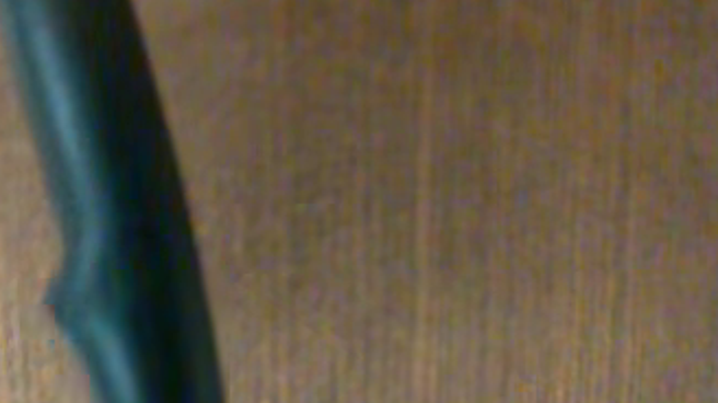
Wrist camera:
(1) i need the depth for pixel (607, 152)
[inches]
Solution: 6 in
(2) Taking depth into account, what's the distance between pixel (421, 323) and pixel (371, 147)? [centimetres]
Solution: 3 cm
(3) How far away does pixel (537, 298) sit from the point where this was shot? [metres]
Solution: 0.15 m
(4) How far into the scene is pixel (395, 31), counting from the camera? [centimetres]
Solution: 14 cm
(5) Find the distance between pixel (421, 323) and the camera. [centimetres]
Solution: 14 cm
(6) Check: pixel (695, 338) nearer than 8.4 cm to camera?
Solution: no
